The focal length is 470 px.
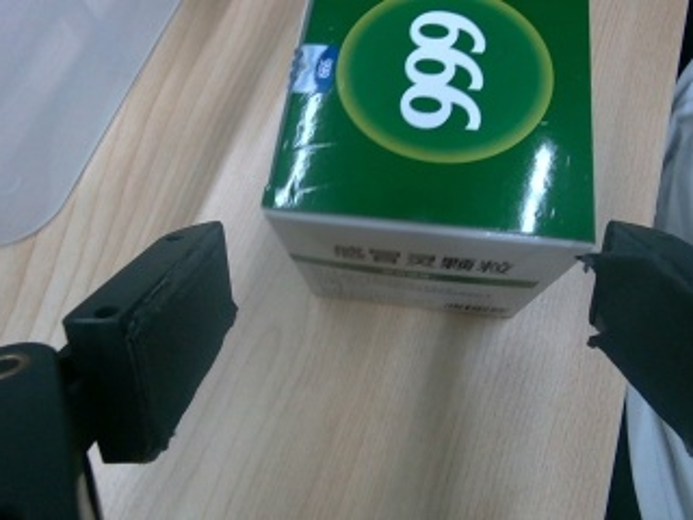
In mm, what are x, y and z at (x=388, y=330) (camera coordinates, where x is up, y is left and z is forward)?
(-26, -16, 172)

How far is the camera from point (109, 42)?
0.226m

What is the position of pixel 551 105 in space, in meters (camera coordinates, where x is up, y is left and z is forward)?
(0.037, -0.049, 0.109)

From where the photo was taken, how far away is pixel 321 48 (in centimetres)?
11.9

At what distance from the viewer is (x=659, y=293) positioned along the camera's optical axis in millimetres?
76

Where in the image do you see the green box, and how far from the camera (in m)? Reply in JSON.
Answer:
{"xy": [442, 120], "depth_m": 0.110}

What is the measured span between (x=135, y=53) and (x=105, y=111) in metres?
0.033

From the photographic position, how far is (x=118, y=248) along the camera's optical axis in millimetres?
193

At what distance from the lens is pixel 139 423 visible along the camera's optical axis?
7.5cm

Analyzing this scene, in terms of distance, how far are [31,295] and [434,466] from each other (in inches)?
6.47

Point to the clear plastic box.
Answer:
(20,107)

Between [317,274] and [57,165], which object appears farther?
[57,165]

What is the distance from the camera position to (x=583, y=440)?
153 mm

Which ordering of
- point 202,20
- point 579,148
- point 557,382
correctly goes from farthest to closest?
point 202,20 → point 557,382 → point 579,148

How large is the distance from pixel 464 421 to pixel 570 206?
92 millimetres

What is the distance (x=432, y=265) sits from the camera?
0.123 m

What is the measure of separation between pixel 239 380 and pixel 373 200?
3.84 inches

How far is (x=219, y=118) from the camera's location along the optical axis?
0.207 meters

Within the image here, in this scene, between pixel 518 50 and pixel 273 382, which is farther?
pixel 273 382
